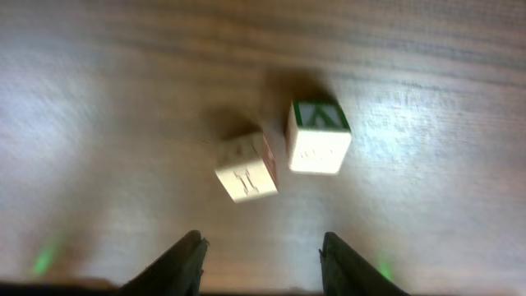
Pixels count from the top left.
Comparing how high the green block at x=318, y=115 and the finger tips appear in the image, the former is higher.
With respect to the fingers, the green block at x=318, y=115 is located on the right.
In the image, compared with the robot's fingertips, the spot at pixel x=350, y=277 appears lower.
